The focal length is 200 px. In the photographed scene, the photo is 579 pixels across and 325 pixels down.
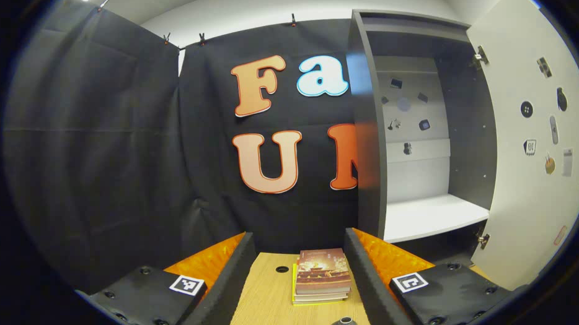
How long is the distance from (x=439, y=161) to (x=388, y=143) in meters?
0.226

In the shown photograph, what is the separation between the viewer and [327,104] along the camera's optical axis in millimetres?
828

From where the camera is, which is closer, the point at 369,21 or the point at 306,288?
the point at 369,21

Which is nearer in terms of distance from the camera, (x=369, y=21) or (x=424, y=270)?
(x=424, y=270)

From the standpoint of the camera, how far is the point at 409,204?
22.70 inches

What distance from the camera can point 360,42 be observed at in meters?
0.346

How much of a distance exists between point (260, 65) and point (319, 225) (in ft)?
3.114

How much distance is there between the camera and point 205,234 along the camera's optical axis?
3.071 ft

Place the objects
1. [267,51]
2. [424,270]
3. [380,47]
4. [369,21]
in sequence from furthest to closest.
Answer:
[267,51] → [380,47] → [369,21] → [424,270]

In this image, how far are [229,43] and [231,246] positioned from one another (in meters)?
1.194

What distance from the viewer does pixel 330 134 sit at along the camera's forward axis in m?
0.837

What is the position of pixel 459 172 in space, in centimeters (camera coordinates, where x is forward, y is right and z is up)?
(50.2, 58.7, -5.9)

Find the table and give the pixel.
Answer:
(268, 321)

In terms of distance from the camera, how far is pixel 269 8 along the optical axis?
1.193m

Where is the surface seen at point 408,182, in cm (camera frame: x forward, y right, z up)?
(61.3, 42.2, -9.3)

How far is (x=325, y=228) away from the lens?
90.3cm

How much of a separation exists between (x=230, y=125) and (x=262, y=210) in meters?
0.499

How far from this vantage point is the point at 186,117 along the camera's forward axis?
935 mm
